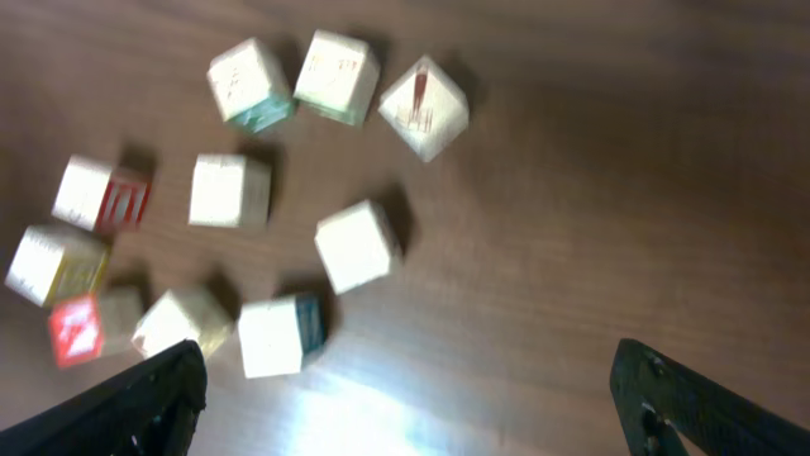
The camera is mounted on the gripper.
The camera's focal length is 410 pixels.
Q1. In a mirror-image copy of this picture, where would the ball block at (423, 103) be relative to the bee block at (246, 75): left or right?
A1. Left

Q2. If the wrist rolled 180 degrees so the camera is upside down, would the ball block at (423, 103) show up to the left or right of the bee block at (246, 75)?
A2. Left

